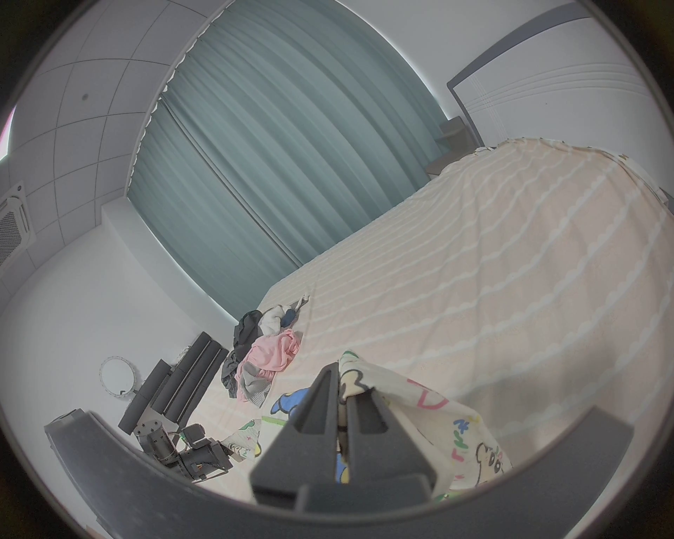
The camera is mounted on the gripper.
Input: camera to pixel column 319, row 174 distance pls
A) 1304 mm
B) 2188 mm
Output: A) 1304 mm
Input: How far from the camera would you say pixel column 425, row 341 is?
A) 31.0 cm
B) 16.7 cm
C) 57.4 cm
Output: A) 31.0 cm
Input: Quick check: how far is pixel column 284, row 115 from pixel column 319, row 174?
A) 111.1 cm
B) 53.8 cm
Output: B) 53.8 cm
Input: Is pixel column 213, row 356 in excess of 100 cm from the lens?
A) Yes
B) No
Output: A) Yes
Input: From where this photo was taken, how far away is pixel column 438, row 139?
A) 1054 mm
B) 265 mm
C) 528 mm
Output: A) 1054 mm
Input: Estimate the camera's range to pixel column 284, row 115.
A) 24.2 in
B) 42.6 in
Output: B) 42.6 in
